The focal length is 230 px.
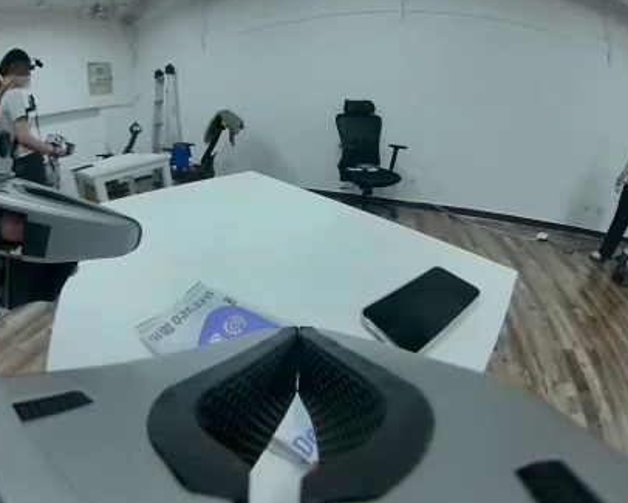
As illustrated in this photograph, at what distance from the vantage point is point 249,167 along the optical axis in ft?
9.352

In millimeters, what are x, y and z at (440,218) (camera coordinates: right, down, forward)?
(1357, -314, 2334)

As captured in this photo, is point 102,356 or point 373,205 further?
point 373,205

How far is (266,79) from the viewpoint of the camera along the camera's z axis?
220.1cm

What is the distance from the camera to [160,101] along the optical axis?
2522mm

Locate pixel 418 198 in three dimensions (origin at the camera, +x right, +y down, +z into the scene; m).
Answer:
(1.184, -0.564, 2.467)

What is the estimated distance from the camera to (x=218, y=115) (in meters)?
2.009

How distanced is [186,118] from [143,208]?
314.3 cm

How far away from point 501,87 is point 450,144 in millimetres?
800

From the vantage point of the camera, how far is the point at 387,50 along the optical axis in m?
1.739

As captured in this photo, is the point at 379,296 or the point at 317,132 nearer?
the point at 379,296

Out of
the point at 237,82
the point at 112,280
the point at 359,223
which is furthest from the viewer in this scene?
the point at 237,82

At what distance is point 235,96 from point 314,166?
1.362 meters

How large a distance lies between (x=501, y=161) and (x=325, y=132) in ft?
6.399

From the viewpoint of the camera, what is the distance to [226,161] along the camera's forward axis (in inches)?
114.20

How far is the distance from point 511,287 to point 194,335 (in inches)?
16.68

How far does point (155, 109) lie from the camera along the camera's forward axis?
2582 millimetres

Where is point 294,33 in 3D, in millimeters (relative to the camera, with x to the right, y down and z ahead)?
(-184, -2338, 1849)

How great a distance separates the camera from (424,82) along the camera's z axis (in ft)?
5.954

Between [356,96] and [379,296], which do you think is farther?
[356,96]

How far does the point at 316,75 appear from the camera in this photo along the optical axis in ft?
6.734

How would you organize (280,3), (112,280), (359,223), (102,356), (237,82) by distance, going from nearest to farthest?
(102,356), (112,280), (359,223), (280,3), (237,82)

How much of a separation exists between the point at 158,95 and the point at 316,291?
3.856 m
